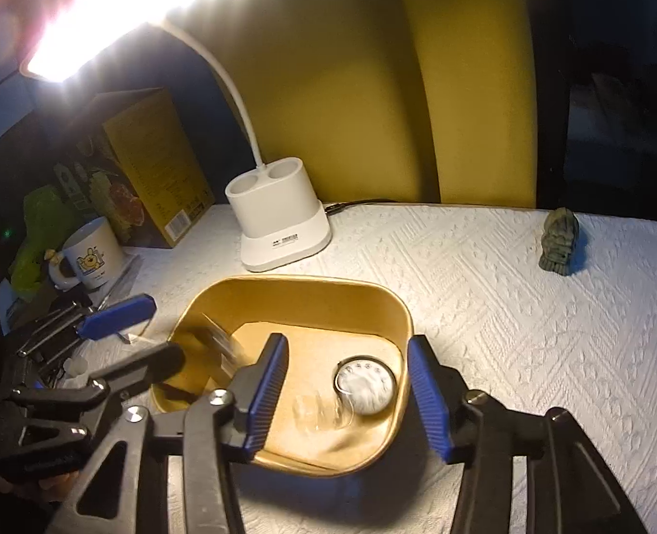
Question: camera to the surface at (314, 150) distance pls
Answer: About 0.312m.

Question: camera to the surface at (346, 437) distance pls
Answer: About 0.162m.

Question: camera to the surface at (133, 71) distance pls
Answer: About 0.312m.

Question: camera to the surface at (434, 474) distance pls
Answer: About 0.132m.

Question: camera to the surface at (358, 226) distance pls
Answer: About 0.316m.

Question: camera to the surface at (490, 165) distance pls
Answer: About 0.240m.

